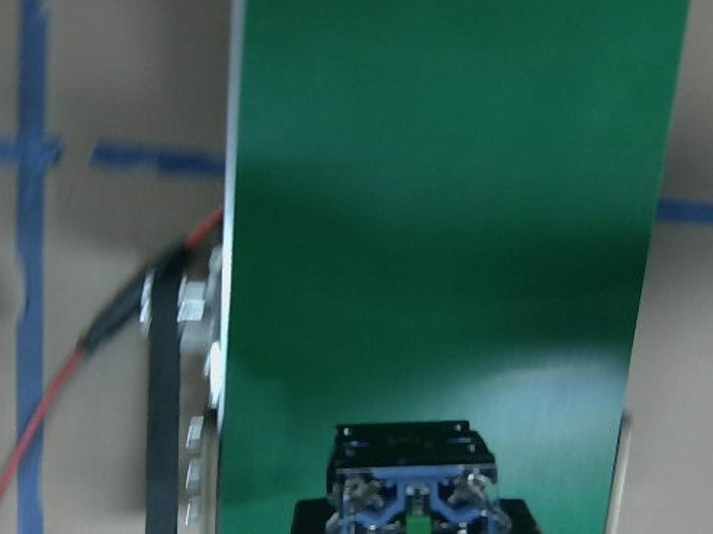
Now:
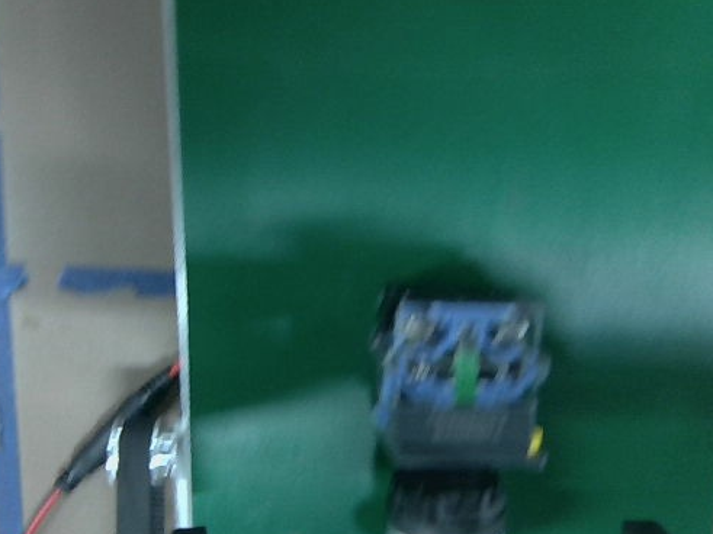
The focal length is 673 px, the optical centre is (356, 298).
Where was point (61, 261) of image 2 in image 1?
[95, 133]
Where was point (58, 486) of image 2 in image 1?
[80, 348]
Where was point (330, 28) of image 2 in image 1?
out of view
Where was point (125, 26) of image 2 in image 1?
out of view
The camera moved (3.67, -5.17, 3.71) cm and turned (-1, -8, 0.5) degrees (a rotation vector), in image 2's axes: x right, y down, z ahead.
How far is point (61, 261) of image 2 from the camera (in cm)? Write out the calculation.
In image 1: (95, 133)
Lens distortion: small
Without the rotation = (95, 133) rotated by (1, 8, -0.5) degrees = (196, 130)
Shift in x = 196 - 61 = 135 px
Pixels from centre = 196 - 356 = -160 px
Depth = (focal length * move right - pixels from centre * move ahead) / shift = (673 * 3.67 - (-160) * 3.71) / 135 = (2469.91 - (-593.6)) / 135 = 3063.51 / 135 = 22.7 cm
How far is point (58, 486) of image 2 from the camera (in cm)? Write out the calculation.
In image 1: (80, 348)
Lens distortion: small
Without the rotation = (80, 348) rotated by (1, 8, -0.5) degrees = (185, 336)
Shift in y = 336 - 486 = -150 px
Pixels from centre = 336 - 298 = 38 px
Depth = (focal length * move down - pixels from centre * move ahead) / shift = (673 * (-5.17) - 38 * 3.71) / (-150) = (-3479.41 - 140.98) / (-150) = -3620.39 / (-150) = 24.1 cm
